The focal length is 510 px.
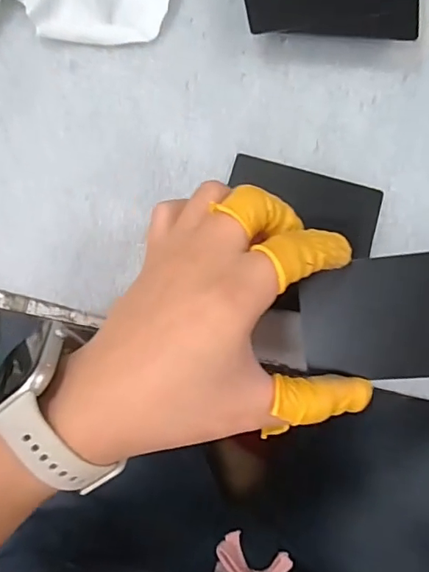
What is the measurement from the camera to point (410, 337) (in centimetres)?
22.9

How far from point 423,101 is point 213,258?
7.15 inches

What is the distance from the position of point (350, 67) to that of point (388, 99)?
29 millimetres

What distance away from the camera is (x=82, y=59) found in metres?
0.299

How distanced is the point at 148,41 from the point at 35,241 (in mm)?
135

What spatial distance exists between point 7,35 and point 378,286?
25.6 centimetres

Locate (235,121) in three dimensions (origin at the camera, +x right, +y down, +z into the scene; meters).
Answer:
(0.012, -0.096, 0.291)

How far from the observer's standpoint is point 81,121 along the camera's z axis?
293 mm

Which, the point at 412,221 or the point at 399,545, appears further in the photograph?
the point at 399,545

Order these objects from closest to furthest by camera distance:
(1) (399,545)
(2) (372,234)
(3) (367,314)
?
1. (3) (367,314)
2. (2) (372,234)
3. (1) (399,545)

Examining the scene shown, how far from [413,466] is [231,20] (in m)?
0.329

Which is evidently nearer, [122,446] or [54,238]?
[122,446]

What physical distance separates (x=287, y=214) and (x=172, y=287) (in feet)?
0.203

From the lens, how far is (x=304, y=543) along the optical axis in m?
0.384

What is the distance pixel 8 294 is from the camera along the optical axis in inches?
11.21

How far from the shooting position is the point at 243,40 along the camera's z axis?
0.297 metres

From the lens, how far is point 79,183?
28.8cm

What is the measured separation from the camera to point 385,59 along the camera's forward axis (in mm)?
293

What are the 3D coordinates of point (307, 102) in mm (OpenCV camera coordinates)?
(54, -107, 293)

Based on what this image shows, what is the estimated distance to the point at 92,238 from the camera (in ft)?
0.933

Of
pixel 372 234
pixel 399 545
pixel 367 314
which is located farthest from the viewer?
pixel 399 545

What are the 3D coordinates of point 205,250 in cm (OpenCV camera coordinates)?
(-0.4, -1.4, 20.1)

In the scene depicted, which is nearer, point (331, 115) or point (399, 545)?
point (331, 115)
